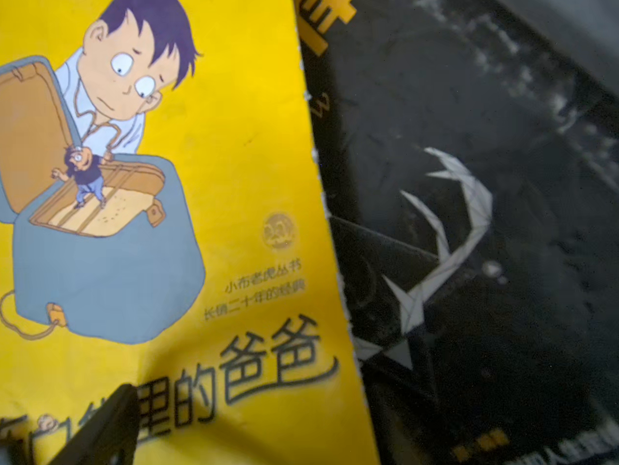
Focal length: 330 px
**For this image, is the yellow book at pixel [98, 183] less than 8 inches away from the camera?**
yes

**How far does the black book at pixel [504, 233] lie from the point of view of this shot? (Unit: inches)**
approx. 3.6 inches

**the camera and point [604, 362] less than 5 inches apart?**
yes

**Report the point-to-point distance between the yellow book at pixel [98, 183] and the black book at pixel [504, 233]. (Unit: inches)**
approx. 4.6 inches

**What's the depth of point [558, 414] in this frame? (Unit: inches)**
approx. 3.6 inches

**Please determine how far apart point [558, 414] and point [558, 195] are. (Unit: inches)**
approx. 1.9 inches

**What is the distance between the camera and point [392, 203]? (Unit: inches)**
approx. 3.9 inches

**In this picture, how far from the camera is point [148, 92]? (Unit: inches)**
approx. 3.7 inches

